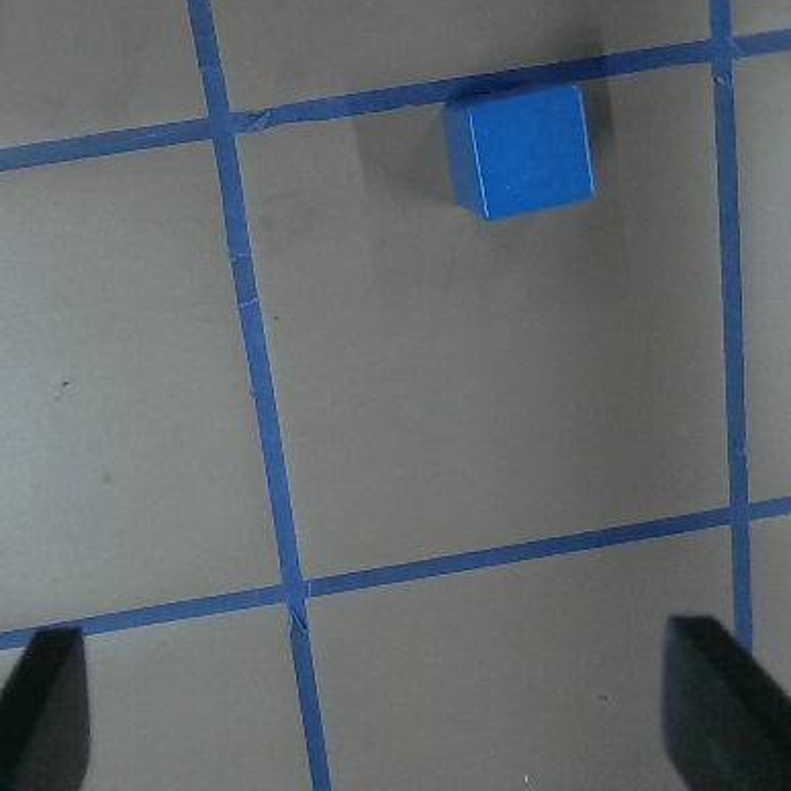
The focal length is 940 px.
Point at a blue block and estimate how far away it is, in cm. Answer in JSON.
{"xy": [520, 146], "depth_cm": 39.5}
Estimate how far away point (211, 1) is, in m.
0.42
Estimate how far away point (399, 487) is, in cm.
47.8
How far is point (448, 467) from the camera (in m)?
0.48
